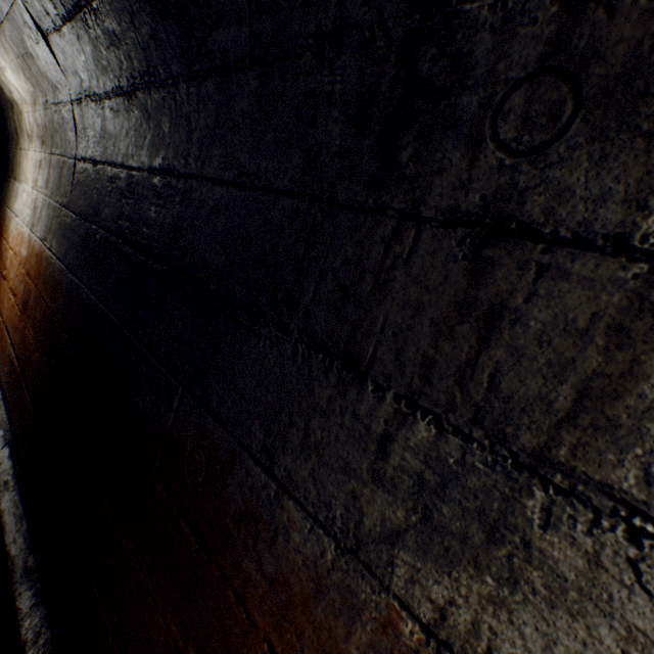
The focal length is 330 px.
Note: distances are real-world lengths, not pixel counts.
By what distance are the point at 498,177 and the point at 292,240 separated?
1.57 feet

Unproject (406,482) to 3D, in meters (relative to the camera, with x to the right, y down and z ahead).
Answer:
(0.14, 0.29, 0.60)

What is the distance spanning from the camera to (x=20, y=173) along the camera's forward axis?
356cm

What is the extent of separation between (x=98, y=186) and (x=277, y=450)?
6.30 ft

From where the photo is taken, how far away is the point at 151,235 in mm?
1374

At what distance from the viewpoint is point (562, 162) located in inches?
18.6

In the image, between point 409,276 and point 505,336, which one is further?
point 409,276

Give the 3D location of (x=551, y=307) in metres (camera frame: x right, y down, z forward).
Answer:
(0.33, -0.03, 0.49)

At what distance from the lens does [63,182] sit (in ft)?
7.68

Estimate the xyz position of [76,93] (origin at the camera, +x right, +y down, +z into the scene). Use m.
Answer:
(-1.51, -1.40, 1.96)

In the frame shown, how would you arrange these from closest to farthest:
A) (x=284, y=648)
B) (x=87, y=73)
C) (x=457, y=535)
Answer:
(x=457, y=535) < (x=284, y=648) < (x=87, y=73)

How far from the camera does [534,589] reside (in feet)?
1.54

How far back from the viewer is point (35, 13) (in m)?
1.78

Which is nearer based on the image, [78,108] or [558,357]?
[558,357]

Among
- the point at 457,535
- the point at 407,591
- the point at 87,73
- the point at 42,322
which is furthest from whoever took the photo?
the point at 42,322

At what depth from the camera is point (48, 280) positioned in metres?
2.34

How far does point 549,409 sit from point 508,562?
24 centimetres

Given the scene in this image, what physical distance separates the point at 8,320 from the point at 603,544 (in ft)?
14.1

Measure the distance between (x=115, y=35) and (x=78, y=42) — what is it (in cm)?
51

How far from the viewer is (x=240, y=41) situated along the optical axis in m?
0.89

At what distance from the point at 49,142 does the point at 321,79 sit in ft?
10.2

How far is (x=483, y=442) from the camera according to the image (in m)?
0.53

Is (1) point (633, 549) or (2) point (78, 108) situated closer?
(1) point (633, 549)
